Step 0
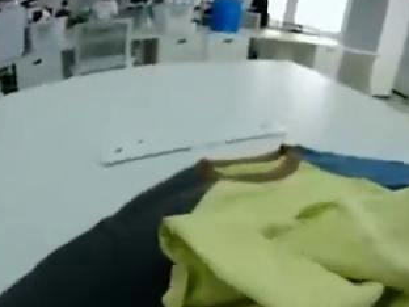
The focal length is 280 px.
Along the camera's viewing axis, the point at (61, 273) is 206 mm out.
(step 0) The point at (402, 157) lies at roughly 379 mm from the camera.
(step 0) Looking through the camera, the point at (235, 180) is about 309 mm away.
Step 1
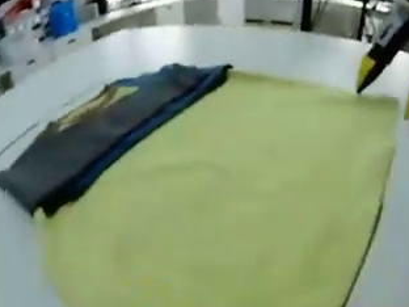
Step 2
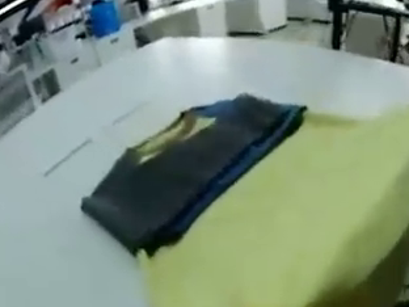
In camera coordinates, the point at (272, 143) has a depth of 355 mm.
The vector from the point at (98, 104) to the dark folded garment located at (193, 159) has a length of 471 mm.
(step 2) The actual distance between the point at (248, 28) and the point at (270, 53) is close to 3601 mm.
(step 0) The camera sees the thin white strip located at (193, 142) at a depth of 404 mm.
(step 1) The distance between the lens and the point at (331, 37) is 587 mm.
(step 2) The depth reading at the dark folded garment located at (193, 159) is 351 mm.
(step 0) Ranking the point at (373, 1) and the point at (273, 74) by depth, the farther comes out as the point at (373, 1).
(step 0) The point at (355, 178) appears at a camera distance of 311 mm.
